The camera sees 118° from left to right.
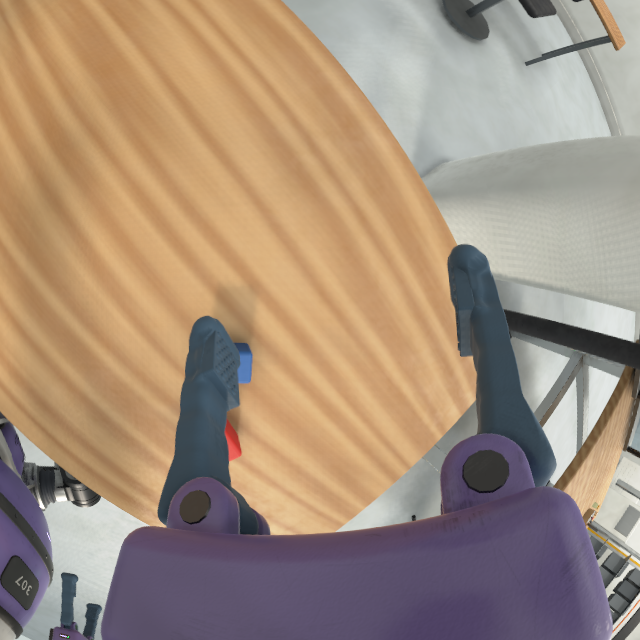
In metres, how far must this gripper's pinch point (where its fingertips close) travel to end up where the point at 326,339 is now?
0.281

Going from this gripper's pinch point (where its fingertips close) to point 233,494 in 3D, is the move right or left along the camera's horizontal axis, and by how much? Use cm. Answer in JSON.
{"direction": "left", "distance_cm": 2.8}

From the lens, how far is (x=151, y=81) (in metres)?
0.255

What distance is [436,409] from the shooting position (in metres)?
0.528

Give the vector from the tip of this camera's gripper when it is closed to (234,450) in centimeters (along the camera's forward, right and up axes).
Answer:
(21.6, -11.2, -16.7)

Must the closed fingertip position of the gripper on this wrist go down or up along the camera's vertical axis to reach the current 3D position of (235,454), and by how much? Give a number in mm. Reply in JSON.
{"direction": "down", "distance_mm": 173}

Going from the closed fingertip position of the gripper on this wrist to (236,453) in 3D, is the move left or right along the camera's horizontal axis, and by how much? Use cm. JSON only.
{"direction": "left", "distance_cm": 11.0}

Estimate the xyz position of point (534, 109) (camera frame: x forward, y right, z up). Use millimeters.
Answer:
(1371, 1414, 1388)

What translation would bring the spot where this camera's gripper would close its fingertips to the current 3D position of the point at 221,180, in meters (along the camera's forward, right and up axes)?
(0.185, -0.119, 0.154)

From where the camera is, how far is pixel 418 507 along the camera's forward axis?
70.12 inches

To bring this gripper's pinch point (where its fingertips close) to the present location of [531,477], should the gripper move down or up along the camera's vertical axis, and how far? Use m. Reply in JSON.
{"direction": "down", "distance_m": 0.035}

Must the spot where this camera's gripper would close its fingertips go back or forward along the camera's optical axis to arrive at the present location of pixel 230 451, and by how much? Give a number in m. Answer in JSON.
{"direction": "forward", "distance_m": 0.215}

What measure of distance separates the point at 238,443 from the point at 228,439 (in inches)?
1.10

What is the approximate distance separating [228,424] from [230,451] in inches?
1.48

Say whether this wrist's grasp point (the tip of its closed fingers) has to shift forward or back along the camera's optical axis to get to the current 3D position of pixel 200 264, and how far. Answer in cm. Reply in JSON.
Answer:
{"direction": "forward", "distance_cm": 20.1}

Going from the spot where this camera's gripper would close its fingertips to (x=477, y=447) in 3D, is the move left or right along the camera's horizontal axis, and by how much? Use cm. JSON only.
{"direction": "right", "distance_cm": 2.5}

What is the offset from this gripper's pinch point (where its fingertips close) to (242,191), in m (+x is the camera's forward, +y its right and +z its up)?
(0.197, -0.096, 0.143)

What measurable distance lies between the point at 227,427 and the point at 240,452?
0.036 m

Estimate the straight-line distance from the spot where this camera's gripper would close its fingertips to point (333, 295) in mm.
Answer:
269

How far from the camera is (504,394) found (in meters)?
0.062
